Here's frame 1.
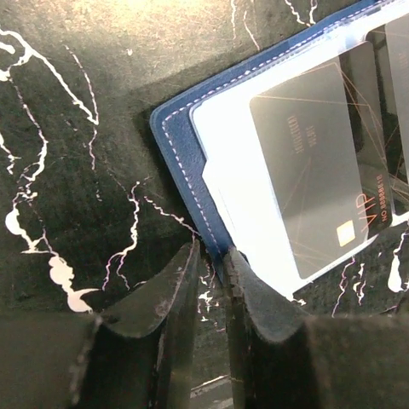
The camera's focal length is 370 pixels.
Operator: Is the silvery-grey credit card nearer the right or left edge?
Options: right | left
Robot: right
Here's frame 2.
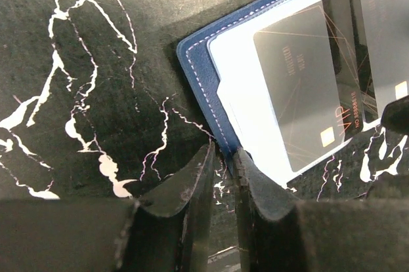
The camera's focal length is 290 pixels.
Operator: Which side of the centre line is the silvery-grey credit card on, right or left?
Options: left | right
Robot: right
